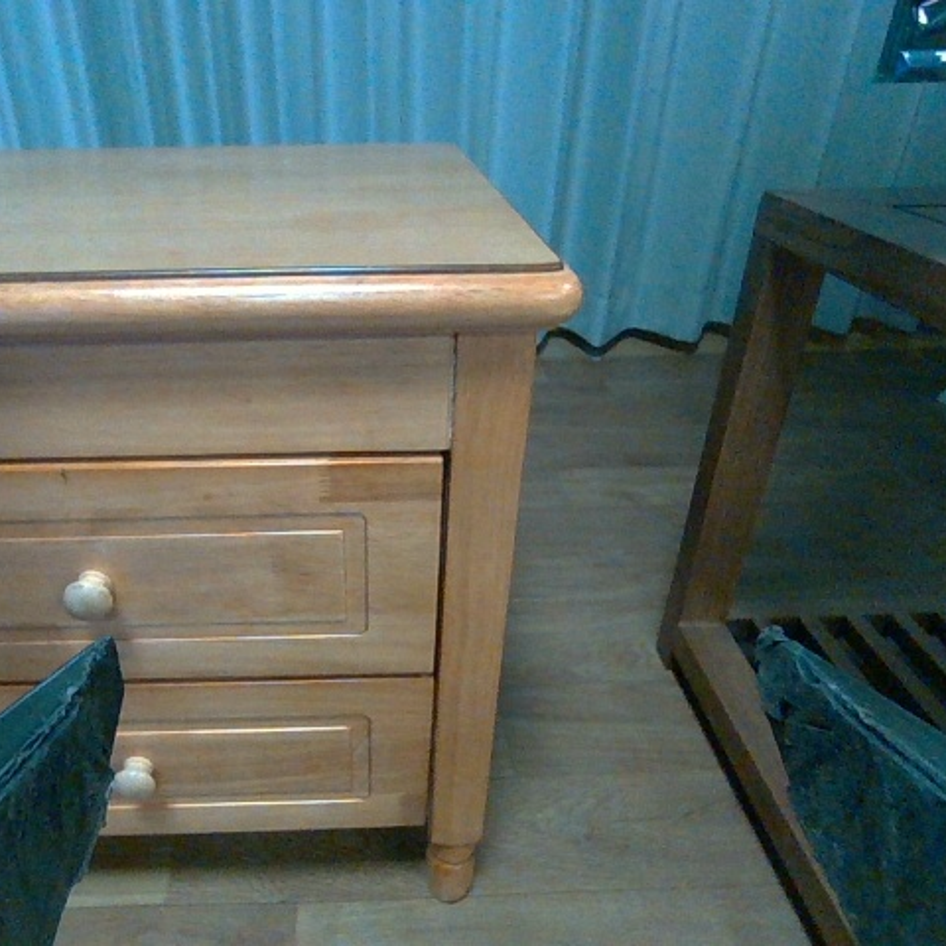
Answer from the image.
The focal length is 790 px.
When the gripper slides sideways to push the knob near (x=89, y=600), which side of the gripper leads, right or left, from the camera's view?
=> left
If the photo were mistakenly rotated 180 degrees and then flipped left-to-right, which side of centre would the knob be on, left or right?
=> left
